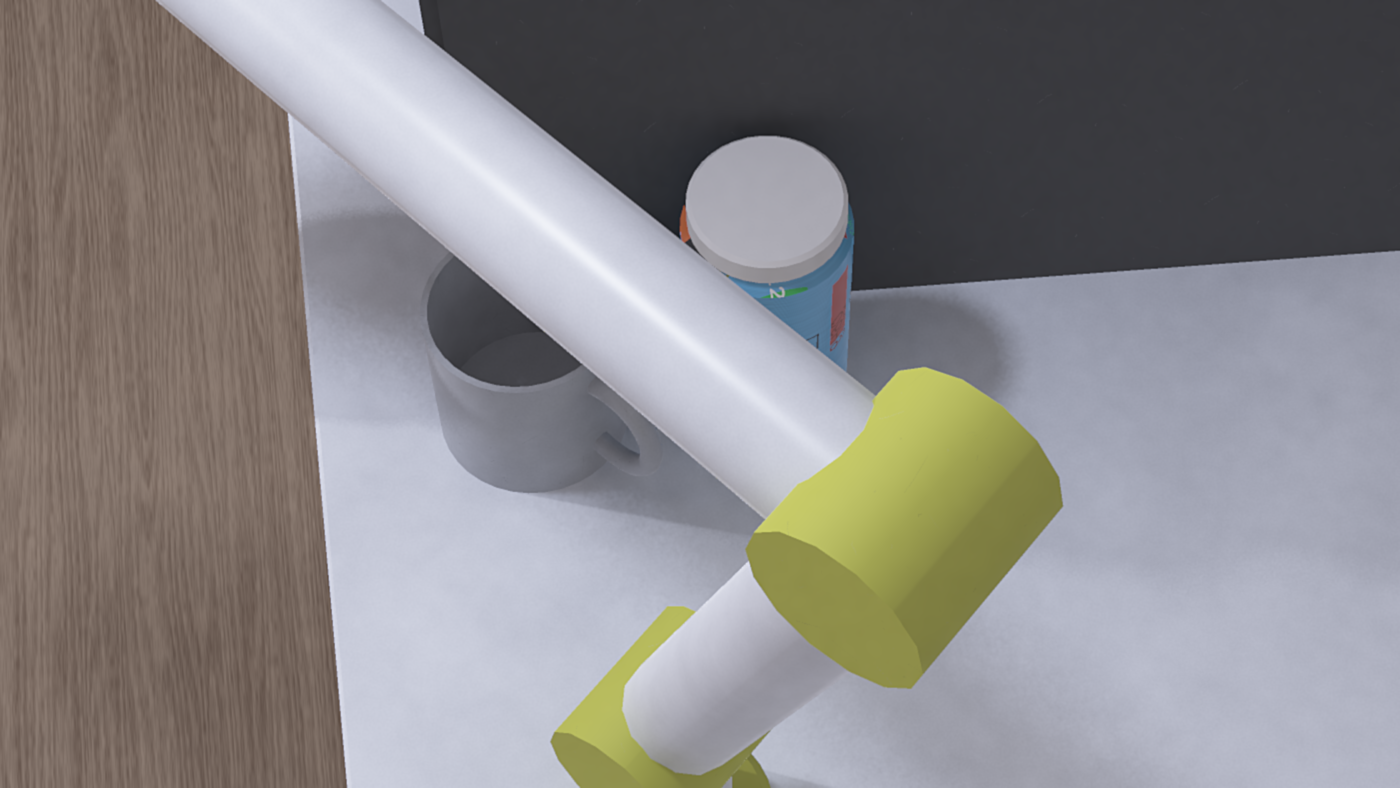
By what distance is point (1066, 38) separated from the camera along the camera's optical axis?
3.632 ft

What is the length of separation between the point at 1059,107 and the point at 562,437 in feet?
0.848

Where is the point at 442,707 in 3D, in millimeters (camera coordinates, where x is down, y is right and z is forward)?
(135, -111, 1150)

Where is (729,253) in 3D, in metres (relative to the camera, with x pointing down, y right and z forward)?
(-0.058, 0.012, 1.099)

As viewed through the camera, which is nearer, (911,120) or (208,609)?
(911,120)

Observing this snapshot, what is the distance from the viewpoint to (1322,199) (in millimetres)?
1222

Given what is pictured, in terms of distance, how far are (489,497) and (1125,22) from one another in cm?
35.2

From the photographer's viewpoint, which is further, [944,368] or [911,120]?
[944,368]

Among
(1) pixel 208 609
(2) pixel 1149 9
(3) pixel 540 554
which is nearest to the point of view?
(2) pixel 1149 9

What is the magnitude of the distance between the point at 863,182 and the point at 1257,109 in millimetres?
174

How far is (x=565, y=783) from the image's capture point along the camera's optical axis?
1130 mm

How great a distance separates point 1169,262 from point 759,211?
0.246 metres

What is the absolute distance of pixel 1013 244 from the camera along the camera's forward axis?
1.234 m

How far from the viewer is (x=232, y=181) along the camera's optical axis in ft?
7.289

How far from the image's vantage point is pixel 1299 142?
1182mm

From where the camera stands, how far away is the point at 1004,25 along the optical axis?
1.097 m

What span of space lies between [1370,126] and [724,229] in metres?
0.298

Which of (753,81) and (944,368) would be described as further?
(944,368)

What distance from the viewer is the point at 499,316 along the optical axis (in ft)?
4.025

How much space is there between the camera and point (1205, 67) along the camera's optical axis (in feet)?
3.710

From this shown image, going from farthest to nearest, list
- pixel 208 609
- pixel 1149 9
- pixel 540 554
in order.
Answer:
pixel 208 609, pixel 540 554, pixel 1149 9

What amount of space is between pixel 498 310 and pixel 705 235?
15.4 cm

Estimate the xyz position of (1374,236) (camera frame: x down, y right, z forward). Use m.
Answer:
(-0.074, 0.317, 1.251)
